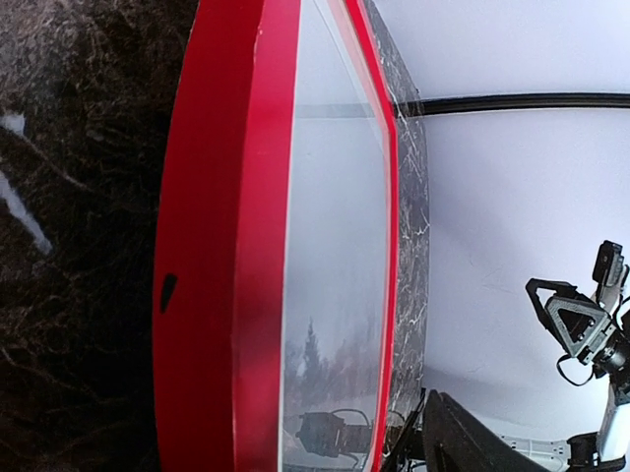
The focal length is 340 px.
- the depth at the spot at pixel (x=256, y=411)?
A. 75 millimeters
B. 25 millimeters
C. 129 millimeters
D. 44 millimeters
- A. 75 millimeters
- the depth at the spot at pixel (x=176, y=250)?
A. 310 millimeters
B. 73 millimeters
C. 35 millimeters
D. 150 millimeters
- B. 73 millimeters
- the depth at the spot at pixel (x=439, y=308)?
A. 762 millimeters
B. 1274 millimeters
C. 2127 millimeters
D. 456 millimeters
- A. 762 millimeters
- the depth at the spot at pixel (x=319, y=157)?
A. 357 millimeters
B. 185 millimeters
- B. 185 millimeters
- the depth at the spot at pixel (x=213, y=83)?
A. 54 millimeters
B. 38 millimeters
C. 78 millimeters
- C. 78 millimeters
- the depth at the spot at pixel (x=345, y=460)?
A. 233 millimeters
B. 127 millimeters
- A. 233 millimeters
